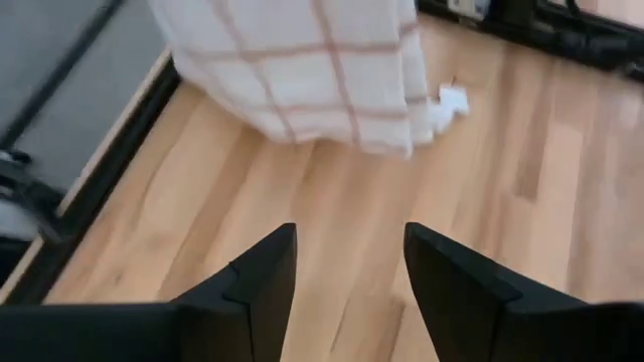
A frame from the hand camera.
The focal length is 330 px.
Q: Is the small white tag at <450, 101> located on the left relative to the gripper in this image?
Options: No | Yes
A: No
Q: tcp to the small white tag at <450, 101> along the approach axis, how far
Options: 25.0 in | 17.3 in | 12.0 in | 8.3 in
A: 12.0 in
